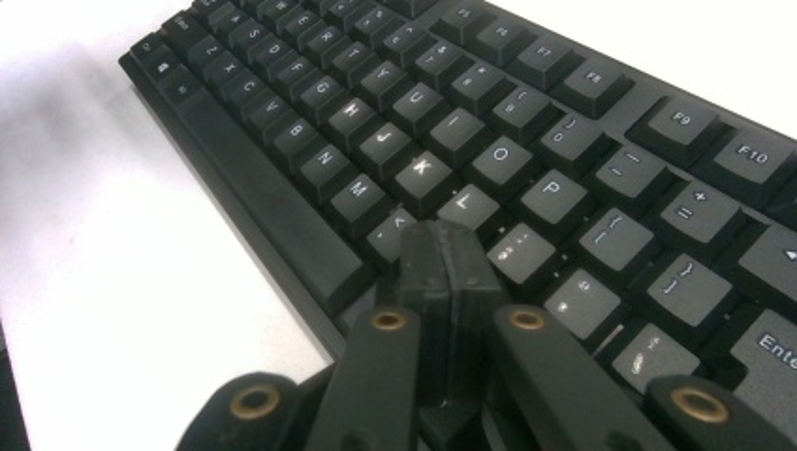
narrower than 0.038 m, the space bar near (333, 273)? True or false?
True.
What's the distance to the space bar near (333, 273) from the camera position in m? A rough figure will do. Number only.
0.12
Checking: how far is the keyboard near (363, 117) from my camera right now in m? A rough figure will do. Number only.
0.14
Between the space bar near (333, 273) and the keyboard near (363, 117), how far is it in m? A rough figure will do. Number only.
0.06
